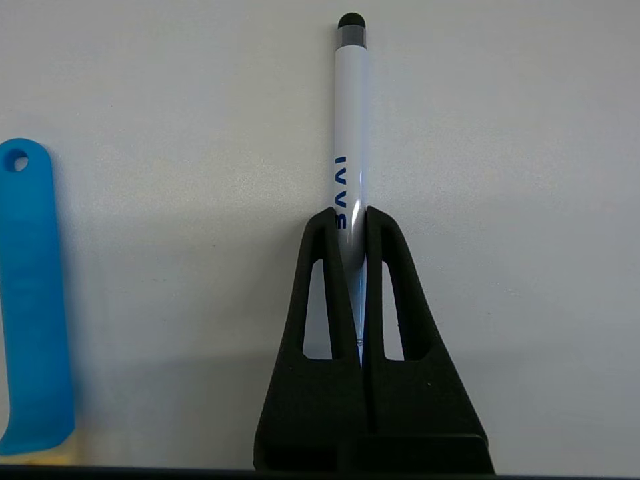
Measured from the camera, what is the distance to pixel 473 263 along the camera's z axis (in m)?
0.137

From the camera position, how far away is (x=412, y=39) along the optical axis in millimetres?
138

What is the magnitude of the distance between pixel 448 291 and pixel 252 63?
0.310 ft

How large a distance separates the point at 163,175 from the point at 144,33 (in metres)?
0.045

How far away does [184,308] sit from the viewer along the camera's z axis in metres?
0.130

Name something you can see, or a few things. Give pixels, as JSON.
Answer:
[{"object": "pen", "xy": [349, 121]}]

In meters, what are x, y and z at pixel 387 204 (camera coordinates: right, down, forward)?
(0.021, -0.011, 0.135)

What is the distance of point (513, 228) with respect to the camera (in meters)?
0.138

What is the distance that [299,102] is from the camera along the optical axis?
0.448 ft

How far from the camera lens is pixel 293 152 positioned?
13.6 cm

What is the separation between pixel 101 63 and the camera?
0.130 m

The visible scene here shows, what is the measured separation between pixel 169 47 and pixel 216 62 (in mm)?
15

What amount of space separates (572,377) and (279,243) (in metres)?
0.102

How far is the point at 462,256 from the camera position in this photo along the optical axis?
0.447ft

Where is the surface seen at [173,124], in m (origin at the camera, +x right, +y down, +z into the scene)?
(-0.046, -0.036, 0.132)
